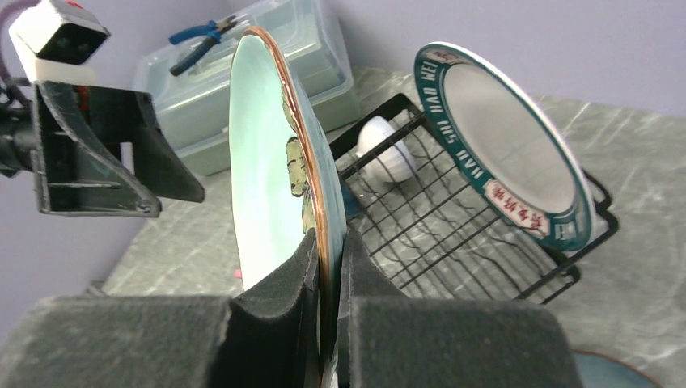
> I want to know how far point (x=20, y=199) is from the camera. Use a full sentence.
In this image, the depth of point (x=20, y=199) is roughly 63 cm.
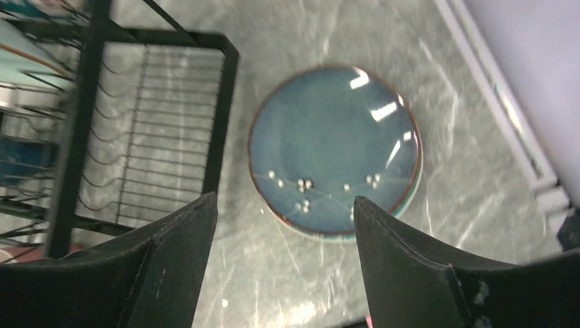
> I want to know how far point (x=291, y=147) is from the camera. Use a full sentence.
In this image, the depth of point (x=291, y=147) is roughly 40 cm.
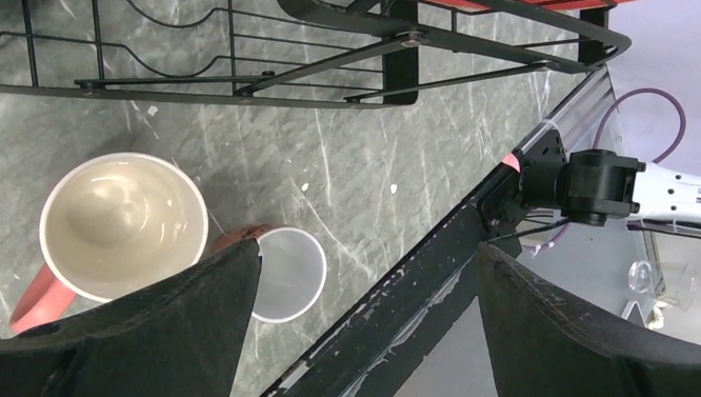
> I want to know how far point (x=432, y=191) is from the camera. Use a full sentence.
In this image, the depth of point (x=432, y=191) is roughly 52 cm.
